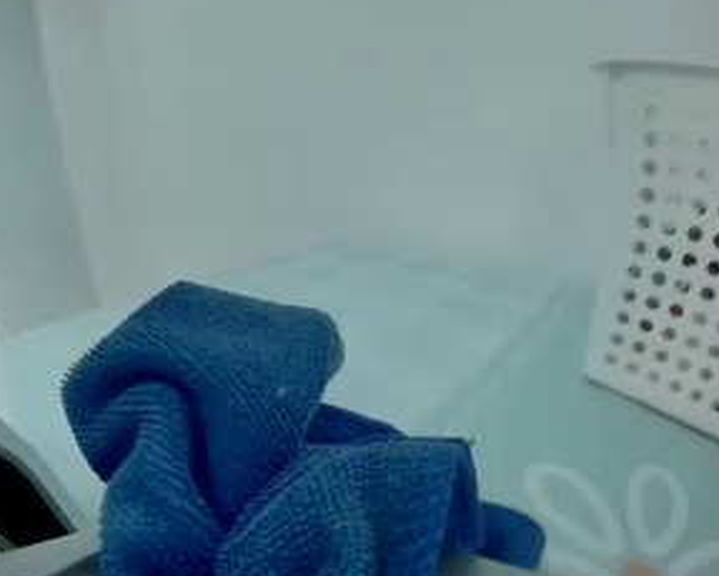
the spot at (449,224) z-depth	56.0 cm
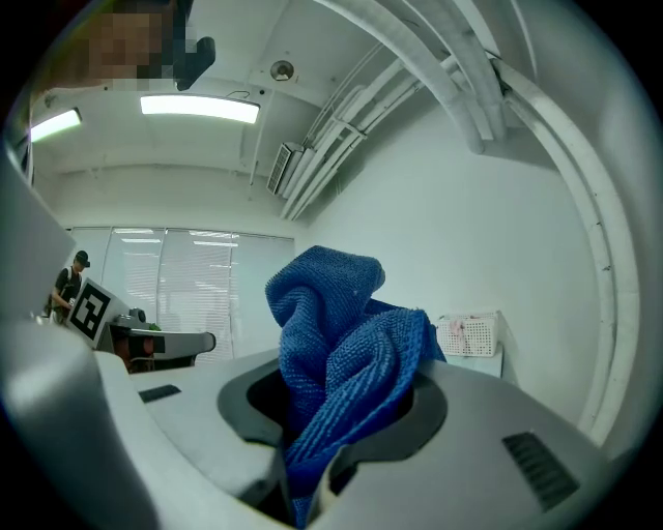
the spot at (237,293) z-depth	212.2 cm
